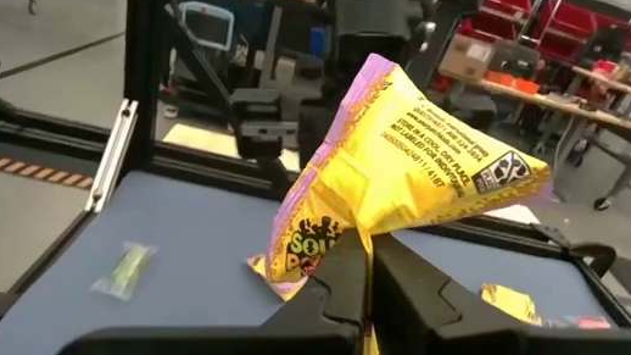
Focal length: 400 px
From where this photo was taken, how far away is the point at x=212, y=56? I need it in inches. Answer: 100.7in
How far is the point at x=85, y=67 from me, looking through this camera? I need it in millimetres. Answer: 2978mm
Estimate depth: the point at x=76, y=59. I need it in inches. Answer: 120.7in
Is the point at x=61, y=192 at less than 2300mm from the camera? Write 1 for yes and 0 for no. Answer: 1
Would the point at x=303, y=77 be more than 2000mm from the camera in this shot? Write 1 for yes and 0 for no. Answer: 1
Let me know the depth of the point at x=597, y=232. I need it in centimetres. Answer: 283.4cm
